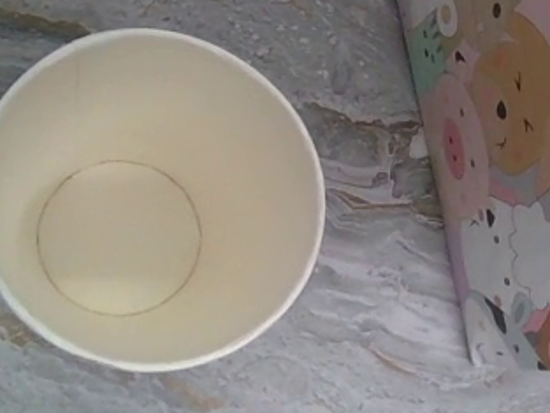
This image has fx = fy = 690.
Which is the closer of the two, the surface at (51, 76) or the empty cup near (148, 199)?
the surface at (51, 76)
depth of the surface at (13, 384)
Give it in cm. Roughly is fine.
28 centimeters
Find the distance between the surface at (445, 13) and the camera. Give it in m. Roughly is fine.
0.31 meters
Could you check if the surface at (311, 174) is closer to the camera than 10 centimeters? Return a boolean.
false
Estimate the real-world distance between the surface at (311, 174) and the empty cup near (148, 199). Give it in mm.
109 millimeters
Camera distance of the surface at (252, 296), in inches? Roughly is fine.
8 inches
